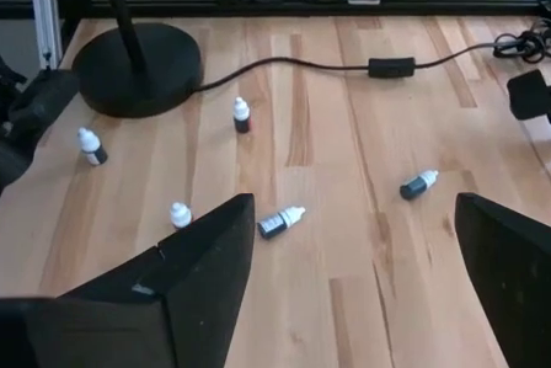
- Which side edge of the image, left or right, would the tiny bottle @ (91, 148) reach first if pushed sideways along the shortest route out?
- Left
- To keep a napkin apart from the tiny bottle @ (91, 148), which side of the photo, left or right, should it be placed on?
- Right
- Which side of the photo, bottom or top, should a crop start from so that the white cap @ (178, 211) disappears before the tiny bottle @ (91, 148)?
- Bottom
